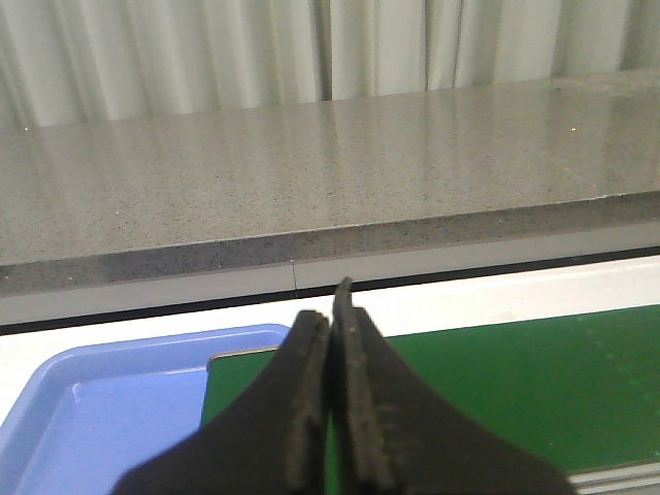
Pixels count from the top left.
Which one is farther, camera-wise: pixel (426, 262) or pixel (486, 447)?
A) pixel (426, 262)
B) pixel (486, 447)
A
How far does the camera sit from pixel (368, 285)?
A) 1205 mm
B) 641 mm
B
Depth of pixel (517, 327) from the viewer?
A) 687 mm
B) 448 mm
B
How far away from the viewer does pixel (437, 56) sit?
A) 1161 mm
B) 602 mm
A
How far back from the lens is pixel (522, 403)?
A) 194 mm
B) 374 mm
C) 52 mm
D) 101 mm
B
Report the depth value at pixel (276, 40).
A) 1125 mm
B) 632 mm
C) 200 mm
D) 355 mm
A
